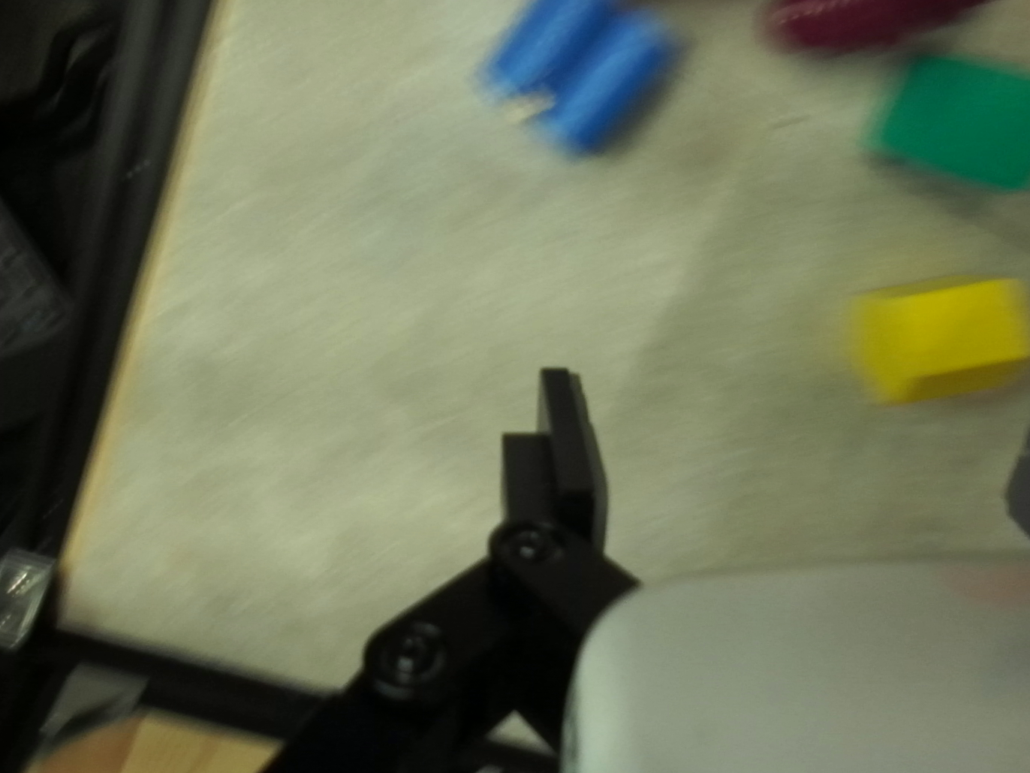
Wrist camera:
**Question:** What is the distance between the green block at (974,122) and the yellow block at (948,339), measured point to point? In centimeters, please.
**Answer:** 7.1

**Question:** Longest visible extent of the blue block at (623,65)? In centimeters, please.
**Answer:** 4.2

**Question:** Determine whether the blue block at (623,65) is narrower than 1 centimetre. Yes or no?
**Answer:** No.

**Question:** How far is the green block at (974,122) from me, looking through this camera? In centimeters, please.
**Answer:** 22.3

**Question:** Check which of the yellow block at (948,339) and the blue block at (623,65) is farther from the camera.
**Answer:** yellow block

